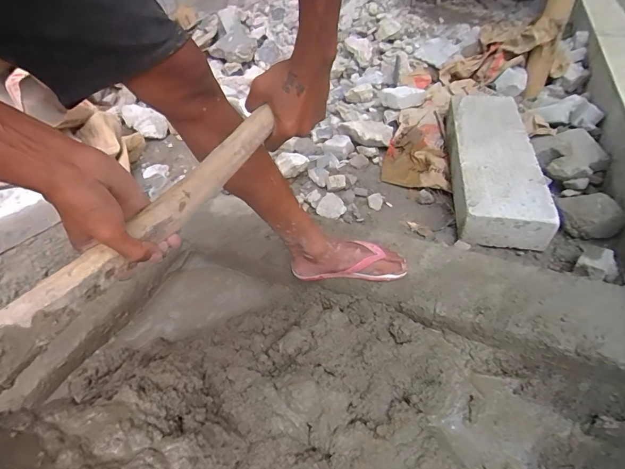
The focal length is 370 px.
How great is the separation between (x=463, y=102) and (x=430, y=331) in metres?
0.781

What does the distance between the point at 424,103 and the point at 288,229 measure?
947 millimetres

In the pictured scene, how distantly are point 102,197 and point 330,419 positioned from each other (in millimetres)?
484

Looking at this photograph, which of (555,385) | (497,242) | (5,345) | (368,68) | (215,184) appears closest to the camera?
(5,345)

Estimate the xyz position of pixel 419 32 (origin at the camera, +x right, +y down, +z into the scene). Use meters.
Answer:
(0.485, -0.913, 1.660)

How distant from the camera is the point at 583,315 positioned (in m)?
0.699

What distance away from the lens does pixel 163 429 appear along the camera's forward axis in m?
0.457

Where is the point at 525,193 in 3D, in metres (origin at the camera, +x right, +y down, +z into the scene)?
(0.510, -0.097, 0.878)

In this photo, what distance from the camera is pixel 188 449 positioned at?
43.6 centimetres

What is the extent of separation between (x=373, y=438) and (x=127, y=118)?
1.421m

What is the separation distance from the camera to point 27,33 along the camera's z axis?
15.63 inches

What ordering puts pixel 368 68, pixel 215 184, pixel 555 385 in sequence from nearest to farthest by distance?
pixel 215 184, pixel 555 385, pixel 368 68

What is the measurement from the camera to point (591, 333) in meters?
0.665

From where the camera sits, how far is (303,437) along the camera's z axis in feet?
1.918

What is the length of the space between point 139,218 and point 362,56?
57.32 inches

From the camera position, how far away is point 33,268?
0.991 m

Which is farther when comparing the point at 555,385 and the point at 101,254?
the point at 555,385

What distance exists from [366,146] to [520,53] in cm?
71.1

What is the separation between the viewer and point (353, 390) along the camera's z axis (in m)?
0.637

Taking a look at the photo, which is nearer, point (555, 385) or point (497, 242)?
point (555, 385)

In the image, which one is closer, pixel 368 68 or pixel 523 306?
pixel 523 306

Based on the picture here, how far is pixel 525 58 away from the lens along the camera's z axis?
139.1 cm

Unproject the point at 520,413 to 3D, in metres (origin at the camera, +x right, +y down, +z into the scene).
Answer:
(0.381, 0.328, 0.672)
